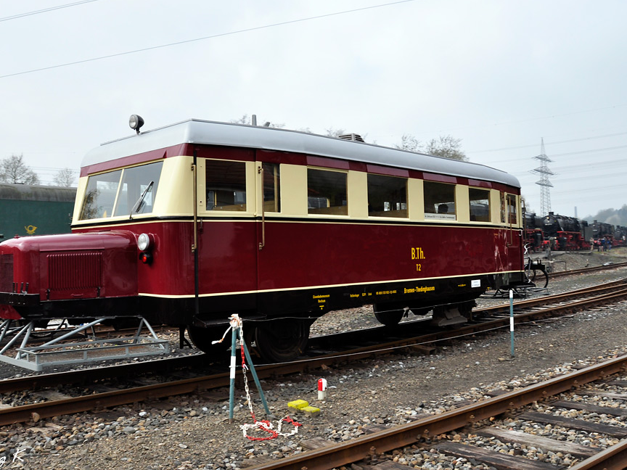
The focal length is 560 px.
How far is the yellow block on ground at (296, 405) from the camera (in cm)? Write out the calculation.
Edge pixels: (288, 407), (309, 402)
Real size ≈ 22.8 cm
Size in the image = √((309 - 288)² + (407 - 402)²) = 22 px
Distance from the camera = focal length × real size / size in the image = 560 × 22.8 / 22 = 580.4 cm
